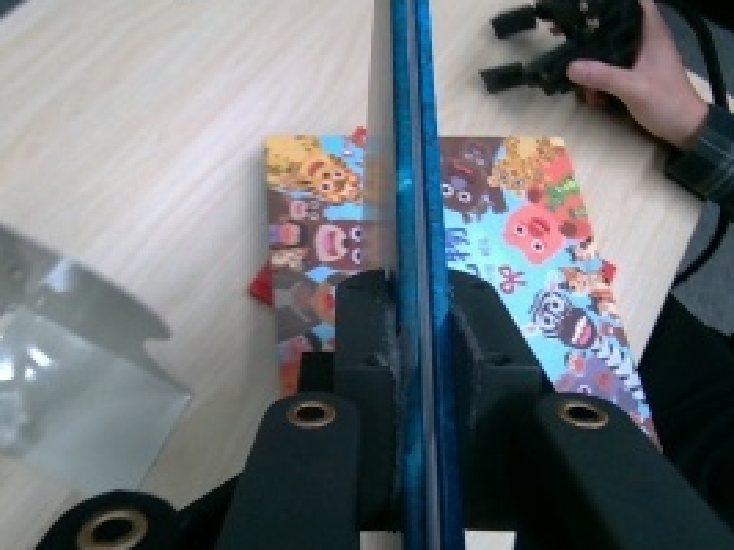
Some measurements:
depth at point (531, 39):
60.3 cm
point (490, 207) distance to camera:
47.4 cm
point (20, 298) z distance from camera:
38.7 cm
